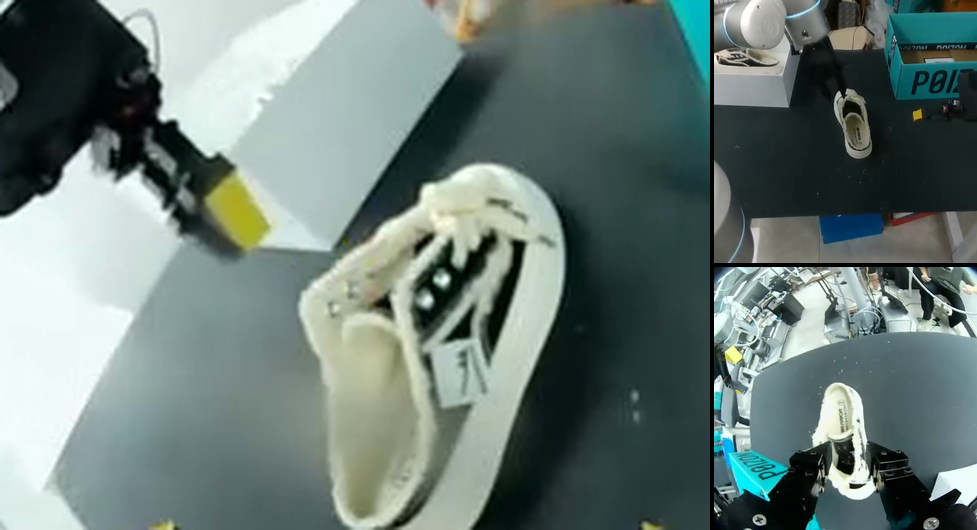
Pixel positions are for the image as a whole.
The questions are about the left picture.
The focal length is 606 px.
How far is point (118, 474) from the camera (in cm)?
59.7
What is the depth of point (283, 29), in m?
0.745
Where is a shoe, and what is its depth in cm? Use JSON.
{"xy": [426, 369], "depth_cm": 30.4}
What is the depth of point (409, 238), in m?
0.345
